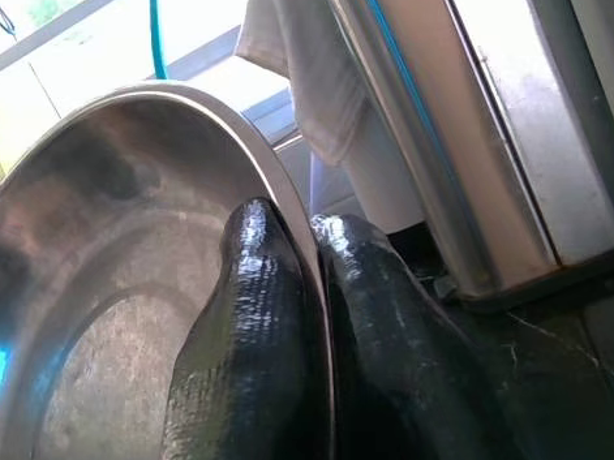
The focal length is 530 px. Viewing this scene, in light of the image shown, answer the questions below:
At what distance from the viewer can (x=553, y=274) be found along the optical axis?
292 mm

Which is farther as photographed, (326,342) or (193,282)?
(193,282)

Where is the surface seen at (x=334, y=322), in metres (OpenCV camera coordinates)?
(0.004, 0.013, 0.073)

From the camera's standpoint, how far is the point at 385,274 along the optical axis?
2.87 inches

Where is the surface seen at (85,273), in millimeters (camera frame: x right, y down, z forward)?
(-85, 16, 193)

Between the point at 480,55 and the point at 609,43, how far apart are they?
0.541 ft

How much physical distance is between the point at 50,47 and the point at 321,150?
16.37 inches

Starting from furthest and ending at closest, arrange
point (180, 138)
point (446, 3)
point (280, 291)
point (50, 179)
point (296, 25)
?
point (296, 25)
point (446, 3)
point (50, 179)
point (180, 138)
point (280, 291)

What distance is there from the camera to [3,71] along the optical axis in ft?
1.980

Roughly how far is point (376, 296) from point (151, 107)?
10.1 cm

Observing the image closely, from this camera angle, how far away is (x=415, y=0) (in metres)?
0.263

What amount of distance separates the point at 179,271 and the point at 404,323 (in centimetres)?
11.0

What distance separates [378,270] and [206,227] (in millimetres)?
93

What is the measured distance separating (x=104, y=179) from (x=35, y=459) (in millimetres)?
103

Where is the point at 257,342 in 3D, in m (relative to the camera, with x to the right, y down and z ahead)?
(-0.006, 0.013, 0.061)

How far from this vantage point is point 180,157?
155 millimetres

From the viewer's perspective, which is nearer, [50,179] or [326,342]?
[326,342]

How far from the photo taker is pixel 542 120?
27.4cm

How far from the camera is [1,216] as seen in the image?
18.9 cm

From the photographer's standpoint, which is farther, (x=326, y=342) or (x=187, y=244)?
(x=187, y=244)

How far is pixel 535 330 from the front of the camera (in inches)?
10.79

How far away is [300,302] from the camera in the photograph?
71mm

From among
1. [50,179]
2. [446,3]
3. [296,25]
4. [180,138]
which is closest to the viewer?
[180,138]
